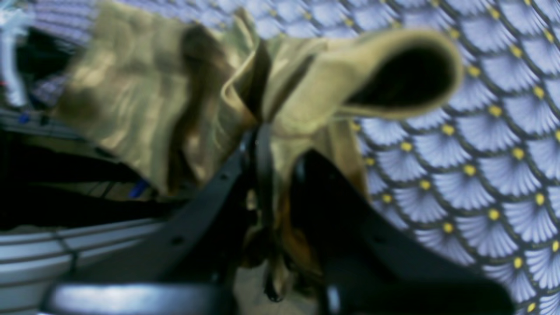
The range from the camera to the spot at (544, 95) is 141 mm.
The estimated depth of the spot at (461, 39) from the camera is 160 mm.
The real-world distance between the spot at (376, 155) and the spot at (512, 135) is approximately 80 mm.
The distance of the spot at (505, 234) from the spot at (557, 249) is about 25 mm.
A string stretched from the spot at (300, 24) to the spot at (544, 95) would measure 176 mm.
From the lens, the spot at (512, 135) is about 146 mm away.
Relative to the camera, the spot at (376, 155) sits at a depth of 177 mm.
